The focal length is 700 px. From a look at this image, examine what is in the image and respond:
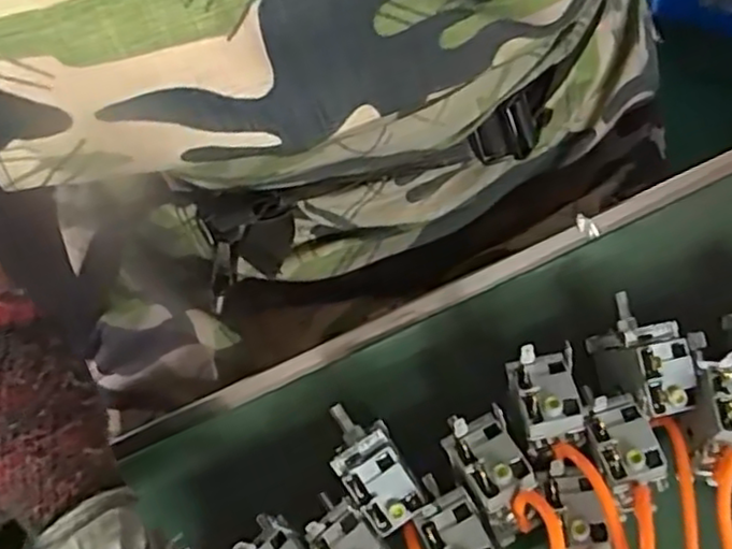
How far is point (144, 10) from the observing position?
0.704ft

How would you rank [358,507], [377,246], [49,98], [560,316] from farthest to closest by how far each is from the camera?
[377,246]
[560,316]
[358,507]
[49,98]

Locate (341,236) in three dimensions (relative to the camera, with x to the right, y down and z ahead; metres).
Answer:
(-0.013, -0.020, 0.380)

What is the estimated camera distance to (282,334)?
0.390 meters

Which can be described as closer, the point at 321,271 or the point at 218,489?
the point at 218,489

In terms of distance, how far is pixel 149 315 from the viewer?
419mm

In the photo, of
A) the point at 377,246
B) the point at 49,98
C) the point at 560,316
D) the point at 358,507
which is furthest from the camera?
the point at 377,246

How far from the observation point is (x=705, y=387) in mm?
276

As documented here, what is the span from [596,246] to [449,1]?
16.0 centimetres

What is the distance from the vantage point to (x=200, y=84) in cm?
23.0

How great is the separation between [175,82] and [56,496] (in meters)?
0.136

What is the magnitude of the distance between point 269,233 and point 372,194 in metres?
0.069

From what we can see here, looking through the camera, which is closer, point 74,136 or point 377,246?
point 74,136

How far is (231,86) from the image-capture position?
233mm

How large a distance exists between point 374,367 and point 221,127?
144 millimetres

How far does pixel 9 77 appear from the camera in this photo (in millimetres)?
218

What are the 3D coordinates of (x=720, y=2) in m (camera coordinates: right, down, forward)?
(0.519, -0.398, 1.006)

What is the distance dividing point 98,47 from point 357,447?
0.172 meters

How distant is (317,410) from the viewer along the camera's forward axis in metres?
0.347

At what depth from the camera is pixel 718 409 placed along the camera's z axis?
0.876 ft

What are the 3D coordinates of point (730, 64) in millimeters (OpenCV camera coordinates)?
(654, -377, 1228)

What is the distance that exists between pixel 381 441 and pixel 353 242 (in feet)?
0.408

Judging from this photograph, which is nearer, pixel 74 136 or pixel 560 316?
pixel 74 136
